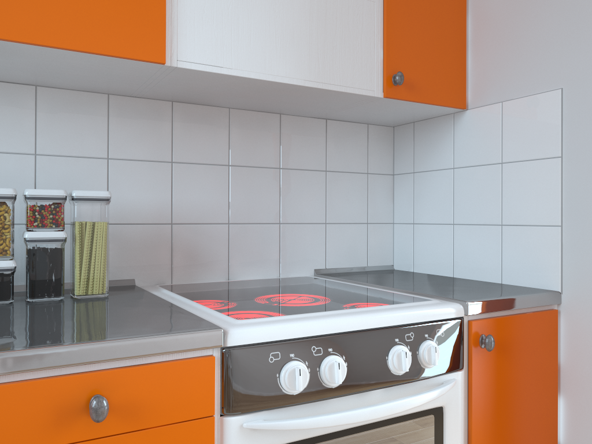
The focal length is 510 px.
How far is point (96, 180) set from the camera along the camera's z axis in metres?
1.44

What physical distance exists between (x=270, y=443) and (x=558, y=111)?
113 cm

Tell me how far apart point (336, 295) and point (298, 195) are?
1.79 ft

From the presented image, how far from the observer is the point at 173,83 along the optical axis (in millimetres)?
1349

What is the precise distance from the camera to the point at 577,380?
1.35 meters

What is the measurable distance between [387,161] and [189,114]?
790 mm

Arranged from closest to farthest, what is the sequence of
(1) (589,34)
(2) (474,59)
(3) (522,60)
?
(1) (589,34), (3) (522,60), (2) (474,59)

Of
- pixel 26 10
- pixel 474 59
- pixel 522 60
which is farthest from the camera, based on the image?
pixel 474 59

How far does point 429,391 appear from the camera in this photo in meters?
1.10

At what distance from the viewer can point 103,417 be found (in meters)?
0.78

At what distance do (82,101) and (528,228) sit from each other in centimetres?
131

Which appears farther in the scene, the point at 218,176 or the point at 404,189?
the point at 404,189

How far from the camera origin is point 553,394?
137 cm

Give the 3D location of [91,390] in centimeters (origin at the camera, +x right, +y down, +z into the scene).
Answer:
(-30, 27, 80)

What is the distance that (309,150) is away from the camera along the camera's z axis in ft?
5.87

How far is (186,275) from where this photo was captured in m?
1.57

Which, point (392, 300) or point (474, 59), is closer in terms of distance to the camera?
point (392, 300)

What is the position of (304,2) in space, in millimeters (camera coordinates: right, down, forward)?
(63, -574, 1372)

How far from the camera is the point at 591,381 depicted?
1.32m

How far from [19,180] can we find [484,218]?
1.35 m

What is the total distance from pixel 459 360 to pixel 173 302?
2.24 ft

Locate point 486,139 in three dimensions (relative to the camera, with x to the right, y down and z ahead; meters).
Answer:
(0.64, -0.24, 1.59)

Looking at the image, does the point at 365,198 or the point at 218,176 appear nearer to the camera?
the point at 218,176
